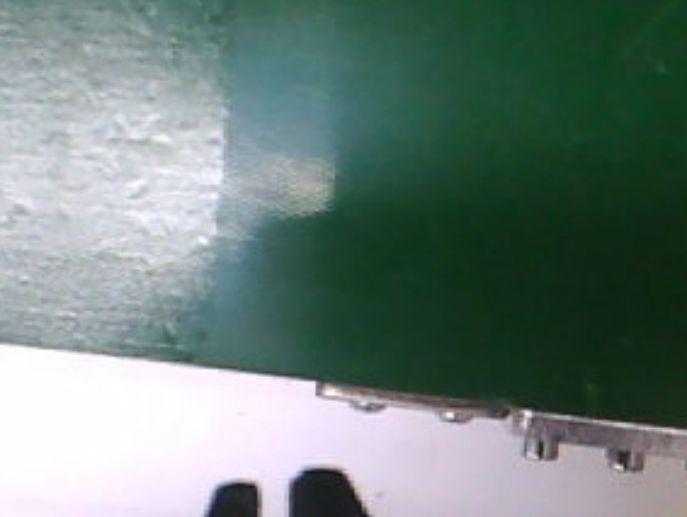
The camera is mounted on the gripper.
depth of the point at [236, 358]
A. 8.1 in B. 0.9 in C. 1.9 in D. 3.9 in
A
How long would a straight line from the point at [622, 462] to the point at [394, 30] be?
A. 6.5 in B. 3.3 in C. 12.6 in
B
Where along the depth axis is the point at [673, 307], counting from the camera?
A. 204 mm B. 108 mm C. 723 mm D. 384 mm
A
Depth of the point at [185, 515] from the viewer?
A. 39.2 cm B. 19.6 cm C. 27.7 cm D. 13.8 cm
C
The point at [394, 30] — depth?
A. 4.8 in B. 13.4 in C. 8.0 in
C
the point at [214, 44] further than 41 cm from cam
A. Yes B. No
B
